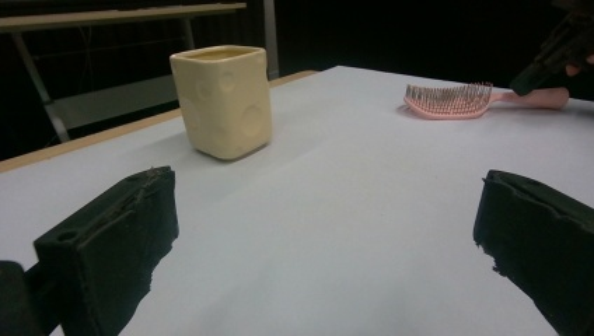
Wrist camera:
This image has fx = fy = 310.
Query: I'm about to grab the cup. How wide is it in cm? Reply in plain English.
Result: Edge to edge, the cup spans 9.7 centimeters.
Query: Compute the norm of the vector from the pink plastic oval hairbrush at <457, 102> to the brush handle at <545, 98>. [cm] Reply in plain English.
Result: The vector from the pink plastic oval hairbrush at <457, 102> to the brush handle at <545, 98> has a length of 12.5 centimeters.
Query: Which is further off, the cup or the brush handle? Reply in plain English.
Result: Given the cup and the brush handle, the farther one from the lens is the brush handle.
